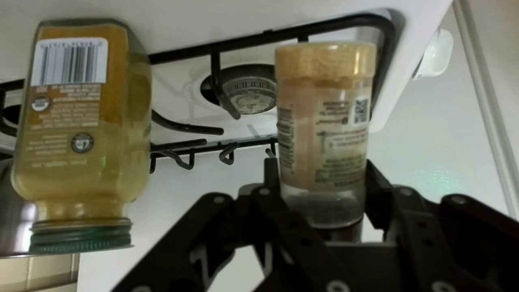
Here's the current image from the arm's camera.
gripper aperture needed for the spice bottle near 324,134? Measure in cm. 3.9 cm
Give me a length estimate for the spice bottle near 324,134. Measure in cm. 7.8 cm
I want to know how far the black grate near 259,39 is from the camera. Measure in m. 0.178 m
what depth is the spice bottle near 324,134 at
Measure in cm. 12.2 cm
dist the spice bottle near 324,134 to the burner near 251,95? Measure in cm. 16.7 cm
